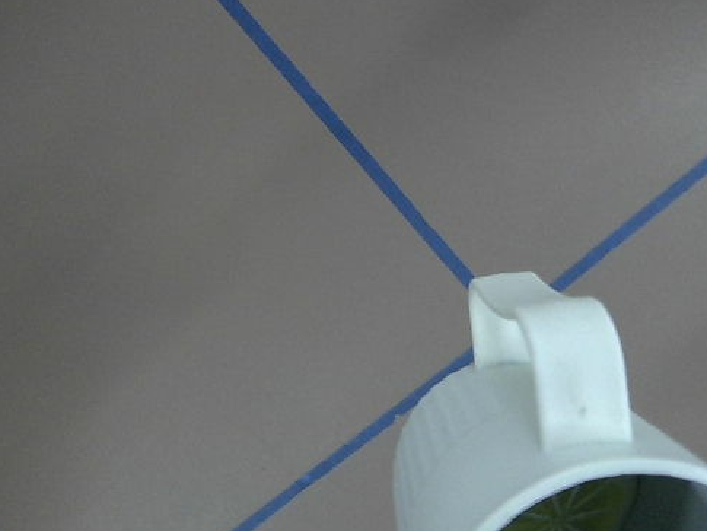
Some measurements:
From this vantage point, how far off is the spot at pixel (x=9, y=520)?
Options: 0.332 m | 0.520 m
0.520 m

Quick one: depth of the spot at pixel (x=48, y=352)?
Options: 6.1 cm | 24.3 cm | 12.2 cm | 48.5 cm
48.5 cm

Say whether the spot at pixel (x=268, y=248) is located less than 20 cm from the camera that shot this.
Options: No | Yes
No

